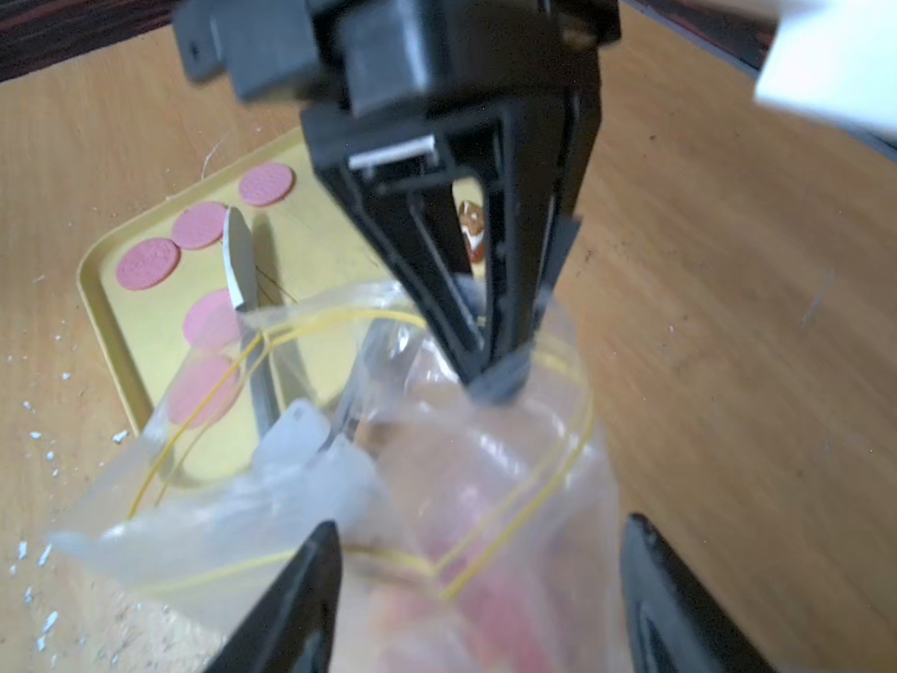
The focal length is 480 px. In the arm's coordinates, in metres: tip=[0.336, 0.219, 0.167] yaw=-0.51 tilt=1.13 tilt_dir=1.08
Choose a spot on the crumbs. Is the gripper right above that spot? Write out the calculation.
Crumbs: pixel (21, 551)
Going straight down, the gripper lands at: (486, 617)
Error right in the picture ≈ -0.242 m
Error up in the picture ≈ 0.026 m
Picture right, in the arm's axes = (cos(yaw), sin(yaw)) = (cos(-0.51), sin(-0.51)) = (0.873, -0.488)
Picture up, in the arm's axes = (-sin(yaw), cos(yaw)) = (0.488, 0.873)
Move = error right · picture right + error up · picture up = -0.242 · (0.873, -0.488) + 0.026 · (0.488, 0.873) = (-0.199, 0.141) m
Target = tip + move = (0.336, 0.219) + (-0.199, 0.141) = (0.137, 0.360) m
Distance to move = √((-0.199)² + 0.141²) = 0.244 m
Lined up (within 0.02 m)? 0.244 ≥ 0.02, so no
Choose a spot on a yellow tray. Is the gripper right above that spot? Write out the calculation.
Yellow tray: pixel (97, 312)
Going straight down, the gripper lands at: (486, 617)
Error right in the picture ≈ -0.258 m
Error up in the picture ≈ 0.157 m
Picture right, in the arm's axes = (cos(yaw), sin(yaw)) = (cos(-0.51), sin(-0.51)) = (0.873, -0.488)
Picture up, in the arm's axes = (-sin(yaw), cos(yaw)) = (0.488, 0.873)
Move = error right · picture right + error up · picture up = -0.258 · (0.873, -0.488) + 0.157 · (0.488, 0.873) = (-0.149, 0.263) m
Target = tip + move = (0.336, 0.219) + (-0.149, 0.263) = (0.187, 0.482) m
Distance to move = √((-0.149)² + 0.263²) = 0.302 m
Lined up (within 0.02 m)? 0.302 ≥ 0.02, so no
